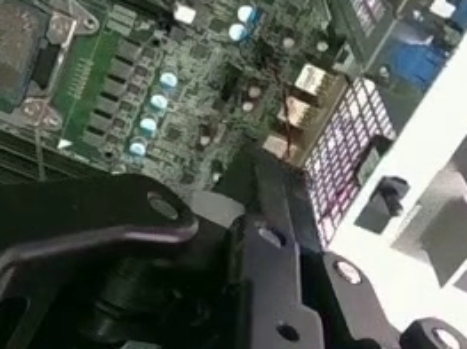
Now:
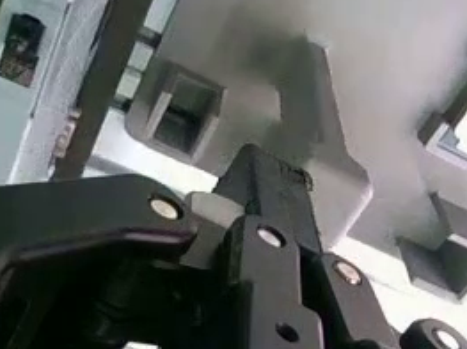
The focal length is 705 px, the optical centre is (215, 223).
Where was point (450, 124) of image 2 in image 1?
out of view
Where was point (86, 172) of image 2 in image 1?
hidden
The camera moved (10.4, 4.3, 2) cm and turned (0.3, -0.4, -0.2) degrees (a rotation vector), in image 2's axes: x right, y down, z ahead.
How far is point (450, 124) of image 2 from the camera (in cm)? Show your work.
In image 1: out of view, so can't triangulate
Estimated depth ~ 35.6 cm
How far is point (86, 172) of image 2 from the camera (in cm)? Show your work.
In image 1: hidden, so can't triangulate
Estimated depth ~ 40.2 cm
